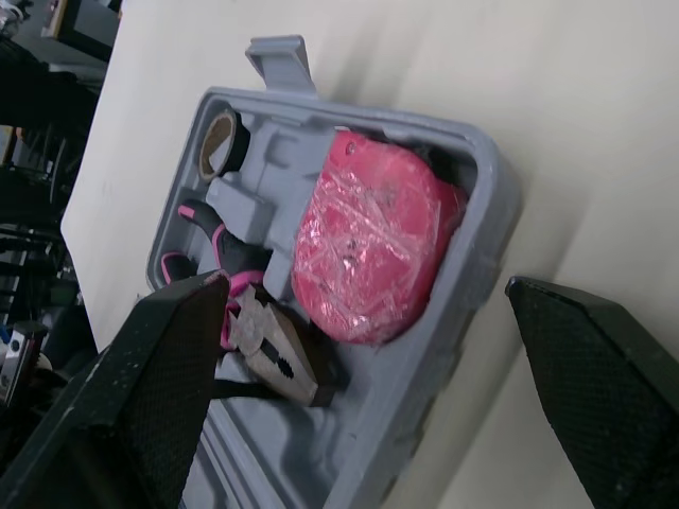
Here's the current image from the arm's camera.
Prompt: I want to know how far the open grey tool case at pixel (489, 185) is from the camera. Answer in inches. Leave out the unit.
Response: 3.7

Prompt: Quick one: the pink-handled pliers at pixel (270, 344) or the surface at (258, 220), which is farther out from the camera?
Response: surface at (258, 220)

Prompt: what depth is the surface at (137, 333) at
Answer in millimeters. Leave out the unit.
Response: 65

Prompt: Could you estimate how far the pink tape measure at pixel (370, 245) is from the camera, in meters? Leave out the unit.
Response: 0.116

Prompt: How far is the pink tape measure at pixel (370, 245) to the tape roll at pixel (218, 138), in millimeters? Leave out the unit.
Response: 152

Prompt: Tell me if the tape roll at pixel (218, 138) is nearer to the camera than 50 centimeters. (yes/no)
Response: Yes

